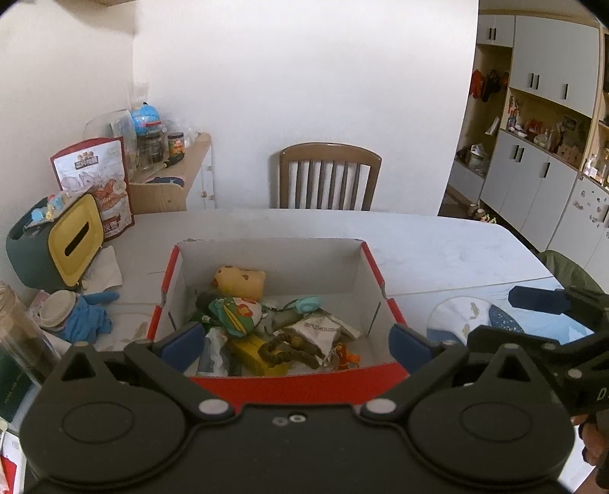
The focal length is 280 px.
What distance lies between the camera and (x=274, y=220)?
0.66 meters

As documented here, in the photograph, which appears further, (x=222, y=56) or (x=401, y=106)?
(x=401, y=106)

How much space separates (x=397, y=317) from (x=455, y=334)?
0.638 ft

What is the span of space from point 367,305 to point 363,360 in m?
0.08

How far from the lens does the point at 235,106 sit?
1068 mm

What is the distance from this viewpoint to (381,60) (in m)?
1.00

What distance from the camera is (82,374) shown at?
0.220ft

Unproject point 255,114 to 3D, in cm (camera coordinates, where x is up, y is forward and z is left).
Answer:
(62.5, 110.6, 18.8)

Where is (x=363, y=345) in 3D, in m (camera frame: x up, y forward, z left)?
(-0.125, 0.390, -0.094)

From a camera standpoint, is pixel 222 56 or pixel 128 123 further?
pixel 222 56

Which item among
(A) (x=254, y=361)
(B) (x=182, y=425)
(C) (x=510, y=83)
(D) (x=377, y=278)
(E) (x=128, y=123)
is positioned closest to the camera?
(B) (x=182, y=425)

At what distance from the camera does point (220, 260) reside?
15.98 inches

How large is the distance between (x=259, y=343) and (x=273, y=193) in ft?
3.62

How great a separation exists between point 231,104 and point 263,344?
1.09 metres

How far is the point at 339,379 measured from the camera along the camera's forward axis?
240mm

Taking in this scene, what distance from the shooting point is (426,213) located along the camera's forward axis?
155.9 cm

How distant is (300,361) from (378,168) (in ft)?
3.48

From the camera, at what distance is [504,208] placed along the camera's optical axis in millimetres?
2145

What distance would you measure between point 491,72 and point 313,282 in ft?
11.29

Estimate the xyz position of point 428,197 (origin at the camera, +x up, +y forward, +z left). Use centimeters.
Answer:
(35.4, 149.3, -74.7)

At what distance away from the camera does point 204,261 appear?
1.315 ft

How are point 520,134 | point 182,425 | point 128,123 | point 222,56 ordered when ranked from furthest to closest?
1. point 520,134
2. point 222,56
3. point 128,123
4. point 182,425

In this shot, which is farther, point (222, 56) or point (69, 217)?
point (222, 56)
